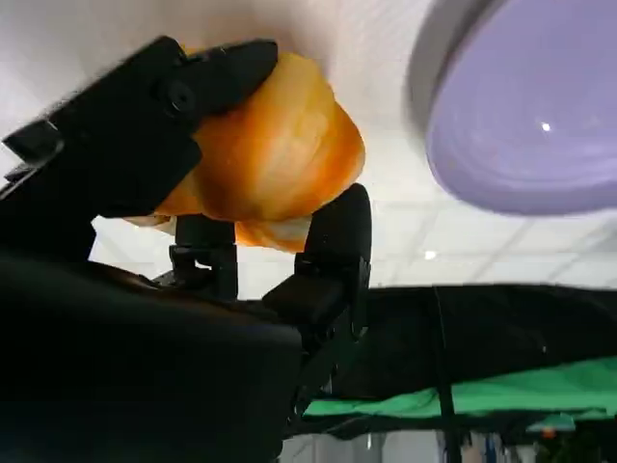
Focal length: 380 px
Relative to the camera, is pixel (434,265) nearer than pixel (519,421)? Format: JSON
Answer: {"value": true}
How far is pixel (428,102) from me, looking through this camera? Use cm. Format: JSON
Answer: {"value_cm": 18.6}
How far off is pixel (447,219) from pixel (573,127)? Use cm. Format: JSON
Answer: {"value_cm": 10.8}
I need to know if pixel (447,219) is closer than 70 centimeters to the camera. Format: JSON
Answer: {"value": true}
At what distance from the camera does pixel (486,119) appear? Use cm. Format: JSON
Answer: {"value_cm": 18.7}
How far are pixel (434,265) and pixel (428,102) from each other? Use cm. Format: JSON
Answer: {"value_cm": 21.4}
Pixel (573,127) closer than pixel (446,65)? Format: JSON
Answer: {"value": false}
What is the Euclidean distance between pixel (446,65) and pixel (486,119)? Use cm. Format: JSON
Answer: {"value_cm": 3.9}
